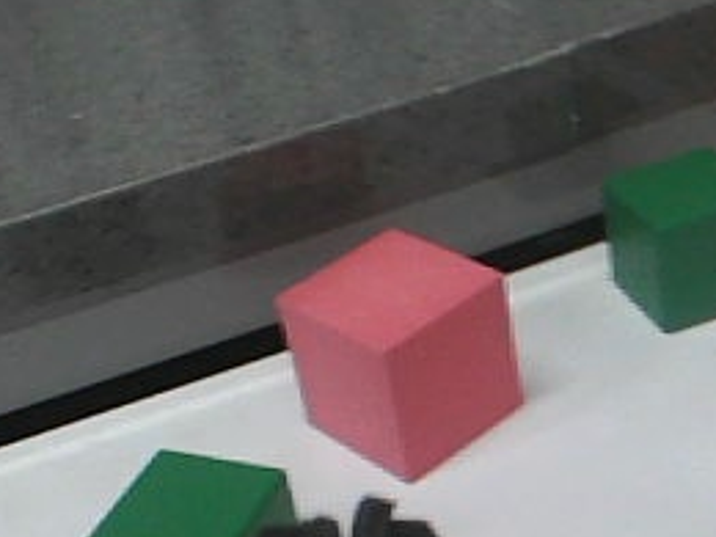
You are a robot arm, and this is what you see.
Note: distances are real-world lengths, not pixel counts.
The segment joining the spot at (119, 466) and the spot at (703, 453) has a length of 0.22m.
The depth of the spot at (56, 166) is 0.54m.
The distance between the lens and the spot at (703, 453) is 0.47m.
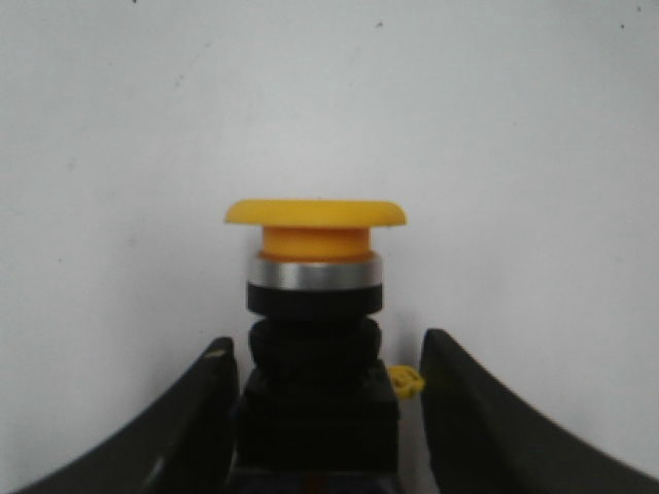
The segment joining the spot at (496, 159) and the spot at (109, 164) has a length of 0.11m.
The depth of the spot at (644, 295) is 0.16m.
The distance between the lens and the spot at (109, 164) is 0.14m.
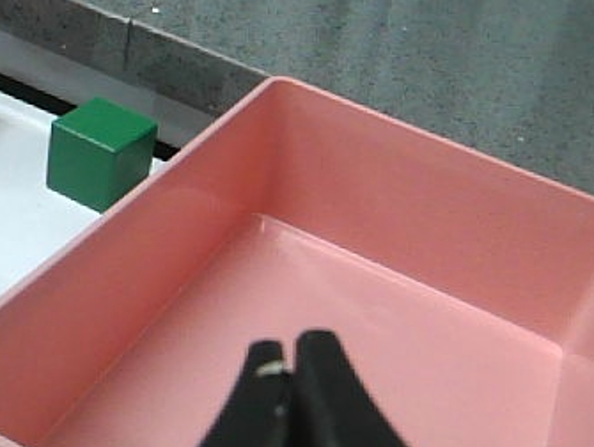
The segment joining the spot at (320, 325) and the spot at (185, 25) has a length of 0.22m.
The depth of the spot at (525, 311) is 0.55m.
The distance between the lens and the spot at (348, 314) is 0.52m.
